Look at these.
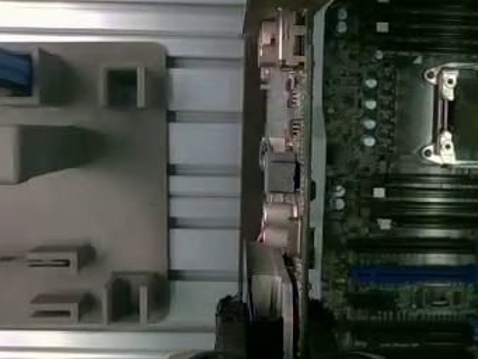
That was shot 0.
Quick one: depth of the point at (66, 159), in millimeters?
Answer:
366 millimetres
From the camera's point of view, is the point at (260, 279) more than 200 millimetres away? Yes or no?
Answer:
No
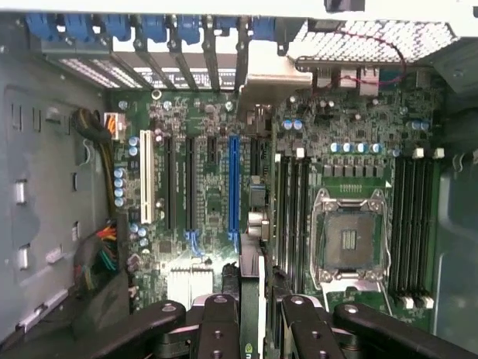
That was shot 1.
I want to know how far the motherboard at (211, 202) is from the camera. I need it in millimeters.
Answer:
298 millimetres
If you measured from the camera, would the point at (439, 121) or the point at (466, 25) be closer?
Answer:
The point at (466, 25)
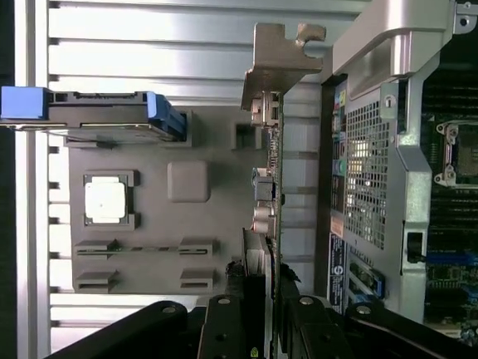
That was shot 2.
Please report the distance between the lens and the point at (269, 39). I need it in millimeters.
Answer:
109 millimetres
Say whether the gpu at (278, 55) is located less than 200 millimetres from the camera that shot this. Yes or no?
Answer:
Yes
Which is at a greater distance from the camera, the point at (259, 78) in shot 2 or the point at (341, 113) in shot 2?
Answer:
The point at (341, 113) in shot 2
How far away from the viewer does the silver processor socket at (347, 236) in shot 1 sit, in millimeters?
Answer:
304 millimetres
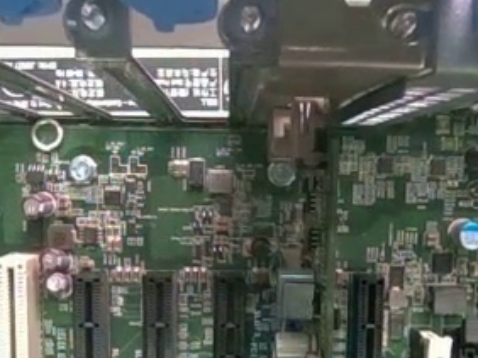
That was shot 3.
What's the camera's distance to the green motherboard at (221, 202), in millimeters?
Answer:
200 millimetres
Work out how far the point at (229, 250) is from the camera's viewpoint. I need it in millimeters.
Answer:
200 millimetres
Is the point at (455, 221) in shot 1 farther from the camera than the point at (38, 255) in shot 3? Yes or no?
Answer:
Yes
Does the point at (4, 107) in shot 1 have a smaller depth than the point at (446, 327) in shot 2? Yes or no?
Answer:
Yes
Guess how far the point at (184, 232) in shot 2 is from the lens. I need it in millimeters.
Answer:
370 millimetres
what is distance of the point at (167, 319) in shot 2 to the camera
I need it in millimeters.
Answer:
95 millimetres
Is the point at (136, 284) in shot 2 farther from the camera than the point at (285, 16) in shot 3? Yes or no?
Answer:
Yes
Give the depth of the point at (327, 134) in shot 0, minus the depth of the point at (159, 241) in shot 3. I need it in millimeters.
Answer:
194 millimetres
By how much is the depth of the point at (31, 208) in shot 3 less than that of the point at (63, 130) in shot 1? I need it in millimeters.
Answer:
33 millimetres
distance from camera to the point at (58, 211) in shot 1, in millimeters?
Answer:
215 millimetres
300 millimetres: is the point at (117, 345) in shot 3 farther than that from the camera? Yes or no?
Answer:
No
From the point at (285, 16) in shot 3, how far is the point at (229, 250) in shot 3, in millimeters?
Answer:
117 millimetres
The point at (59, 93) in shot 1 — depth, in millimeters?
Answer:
213 millimetres
